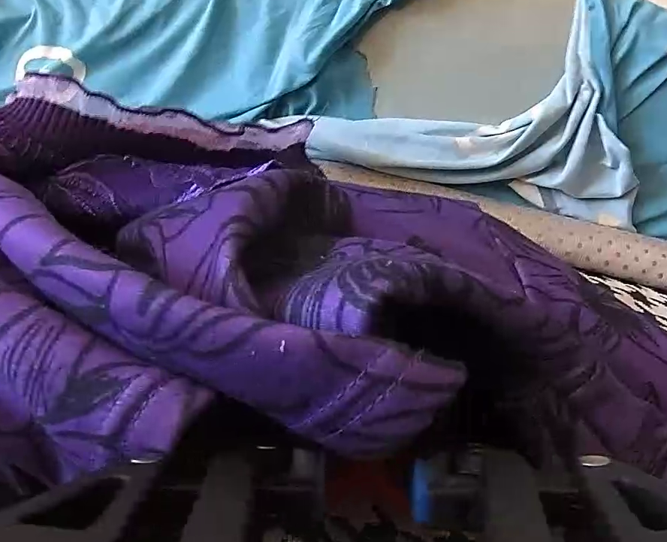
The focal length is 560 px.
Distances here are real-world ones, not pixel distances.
* **d(the point at (155, 416), the point at (624, 141)):** 33 centimetres
* **the point at (665, 275) range from camera:** 31 centimetres
* **front-most of the point at (602, 1), the point at (209, 415):** the point at (209, 415)
* **deeper object, the point at (575, 373) vs the point at (624, 141):** the point at (624, 141)
* **depth at the point at (155, 416):** 11 centimetres
* **distance camera to the point at (151, 409):** 11 centimetres
